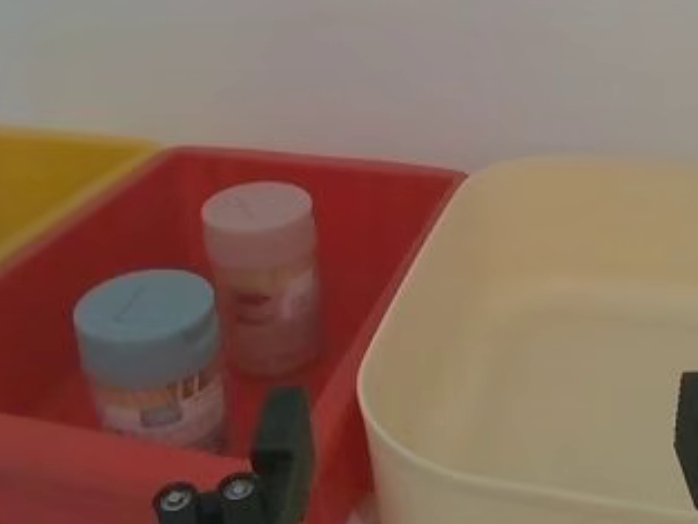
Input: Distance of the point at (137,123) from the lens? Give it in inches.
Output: 22.5 inches
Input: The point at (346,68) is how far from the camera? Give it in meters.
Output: 0.496 meters
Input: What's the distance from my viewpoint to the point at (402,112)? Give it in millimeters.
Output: 497 millimeters
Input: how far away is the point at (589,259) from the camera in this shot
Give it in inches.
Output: 16.9 inches
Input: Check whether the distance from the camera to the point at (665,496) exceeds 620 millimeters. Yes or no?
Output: No
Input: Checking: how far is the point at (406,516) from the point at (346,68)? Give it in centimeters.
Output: 29.9 centimeters
